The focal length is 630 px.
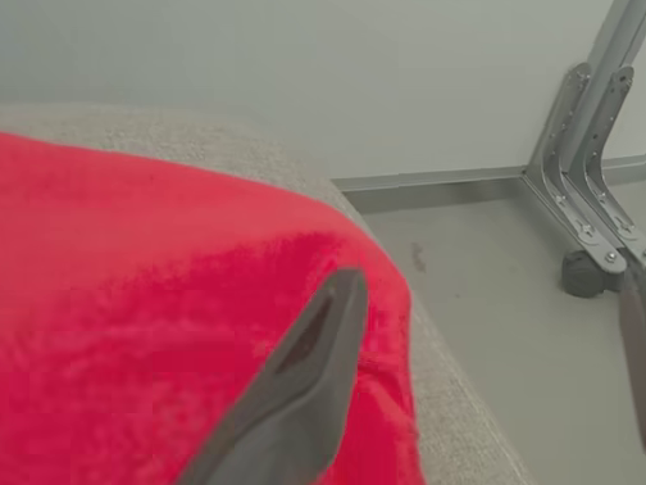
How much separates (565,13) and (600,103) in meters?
0.147

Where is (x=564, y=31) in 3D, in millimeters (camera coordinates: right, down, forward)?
(277, -249, 693)

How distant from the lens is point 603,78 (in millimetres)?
742

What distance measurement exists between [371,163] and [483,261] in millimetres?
209

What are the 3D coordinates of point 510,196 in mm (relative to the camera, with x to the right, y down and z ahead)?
(277, -69, 918)

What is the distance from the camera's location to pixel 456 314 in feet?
2.460

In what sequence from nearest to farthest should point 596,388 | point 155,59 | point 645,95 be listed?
point 155,59 < point 596,388 < point 645,95

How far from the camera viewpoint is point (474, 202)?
0.902 meters

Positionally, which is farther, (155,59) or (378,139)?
(378,139)

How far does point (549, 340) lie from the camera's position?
0.737 m

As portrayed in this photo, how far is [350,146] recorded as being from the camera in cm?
71.4

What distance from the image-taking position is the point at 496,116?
75.6 centimetres

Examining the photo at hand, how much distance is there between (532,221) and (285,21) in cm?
48.0

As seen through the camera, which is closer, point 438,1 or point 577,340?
point 438,1

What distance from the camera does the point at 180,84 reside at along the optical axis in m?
0.605

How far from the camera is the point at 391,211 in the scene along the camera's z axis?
33.99 inches

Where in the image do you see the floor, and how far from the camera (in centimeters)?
(533,332), 74.5 centimeters

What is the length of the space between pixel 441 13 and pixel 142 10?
275mm
